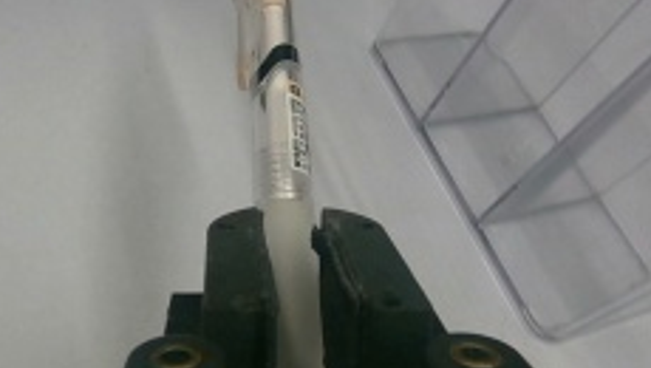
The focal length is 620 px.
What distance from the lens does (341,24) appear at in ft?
0.81

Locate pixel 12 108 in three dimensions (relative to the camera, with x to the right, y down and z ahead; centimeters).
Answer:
(-9.5, -2.3, 17.7)

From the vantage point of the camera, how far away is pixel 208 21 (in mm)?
224

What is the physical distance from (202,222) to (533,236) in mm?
110

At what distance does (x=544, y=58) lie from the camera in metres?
0.17

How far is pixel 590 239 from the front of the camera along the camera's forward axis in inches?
8.74

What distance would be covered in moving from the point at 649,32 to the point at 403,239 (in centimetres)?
8.4

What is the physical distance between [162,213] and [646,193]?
122 millimetres

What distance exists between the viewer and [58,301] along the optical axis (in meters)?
0.15

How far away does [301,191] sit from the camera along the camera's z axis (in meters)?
0.10

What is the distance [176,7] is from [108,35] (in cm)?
3.0

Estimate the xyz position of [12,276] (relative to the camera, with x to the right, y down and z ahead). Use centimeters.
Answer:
(-8.1, 2.4, 14.9)

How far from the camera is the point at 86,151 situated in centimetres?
17.7

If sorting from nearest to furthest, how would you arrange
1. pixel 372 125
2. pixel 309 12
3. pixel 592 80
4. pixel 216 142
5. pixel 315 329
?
pixel 315 329
pixel 592 80
pixel 216 142
pixel 372 125
pixel 309 12

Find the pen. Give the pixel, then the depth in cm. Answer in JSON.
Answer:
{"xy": [275, 86], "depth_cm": 11.5}

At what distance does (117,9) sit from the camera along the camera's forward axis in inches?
8.41

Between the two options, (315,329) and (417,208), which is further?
(417,208)

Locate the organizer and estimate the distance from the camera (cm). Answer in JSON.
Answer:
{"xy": [615, 100], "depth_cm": 15.5}

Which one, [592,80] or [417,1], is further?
[417,1]
